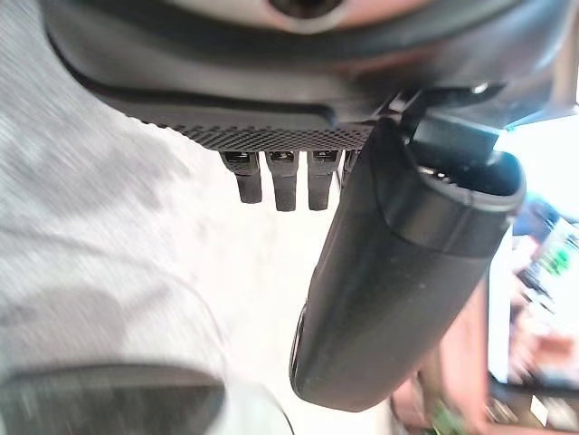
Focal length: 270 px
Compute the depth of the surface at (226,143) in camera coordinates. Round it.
9 cm.

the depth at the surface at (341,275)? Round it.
6 cm.

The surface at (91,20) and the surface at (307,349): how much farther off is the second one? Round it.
4 cm.

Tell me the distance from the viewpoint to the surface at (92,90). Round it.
5 cm.

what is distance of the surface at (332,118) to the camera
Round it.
6 cm.

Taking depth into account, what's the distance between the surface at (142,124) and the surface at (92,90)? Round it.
62 cm.

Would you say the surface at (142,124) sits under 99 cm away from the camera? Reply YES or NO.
YES.

